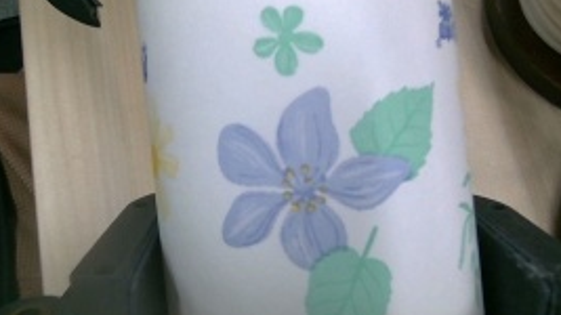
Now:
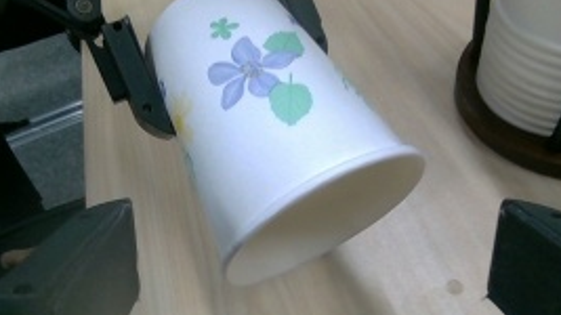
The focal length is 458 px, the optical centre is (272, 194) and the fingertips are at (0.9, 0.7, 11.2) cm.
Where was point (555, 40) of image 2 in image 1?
out of view
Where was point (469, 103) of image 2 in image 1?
[500, 1]
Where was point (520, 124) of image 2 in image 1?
[551, 42]
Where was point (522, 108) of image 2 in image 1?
out of view
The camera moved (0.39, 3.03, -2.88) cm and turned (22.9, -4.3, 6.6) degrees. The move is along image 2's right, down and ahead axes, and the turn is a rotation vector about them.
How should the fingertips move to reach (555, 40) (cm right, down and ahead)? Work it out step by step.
Same point in image 1: out of view, so can't triangulate
Depth ≈ 16.3 cm
Right of the camera = (x − centre x) × depth ÷ focal length = (555 − 272) × 16.3 ÷ 458 = 10.1 cm
Down from the camera = (y − centre y) × depth ÷ focal length = (40 − 194) × 16.3 ÷ 458 = -5.5 cm
Offset = (right, down, depth) − fingertips = (10.1, -5.5, 16.3) − (0.9, 0.7, 11.2) = (9.2, -6.2, 5.1) cm
Between the fingers? no
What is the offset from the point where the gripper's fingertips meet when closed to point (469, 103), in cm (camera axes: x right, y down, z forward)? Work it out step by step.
Same point in image 1: (500, 1)
Lens distortion: small
Corrected for the turn = (500, 1) rotated by (-22.9, 4.3, -6.6) degrees = (509, 166)
Disparity in y = 166 − 103 = 63 px
Pixels from centre = 166 − 194 = -28 px
Depth = (focal length × move down − pixels from centre × move ahead) ÷ disparity = (458 × 3.03 − (-28) × (-2.88)) ÷ 63 = (1387.74 − 80.64) ÷ 63 = 1307.1 ÷ 63 = 20.7 cm
Right of the camera = (x − centre x) × depth ÷ focal length = (469 − 272) × 20.7 ÷ 458 = 8.9 cm
Down from the camera = (y − centre y) × depth ÷ focal length = (103 − 194) × 20.7 ÷ 458 = -4.1 cm
Offset = (right, down, depth) − fingertips = (8.9, -4.1, 20.7) − (0.9, 0.7, 11.2) = (8.0, -4.8, 9.5) cm
Between the fingers? no
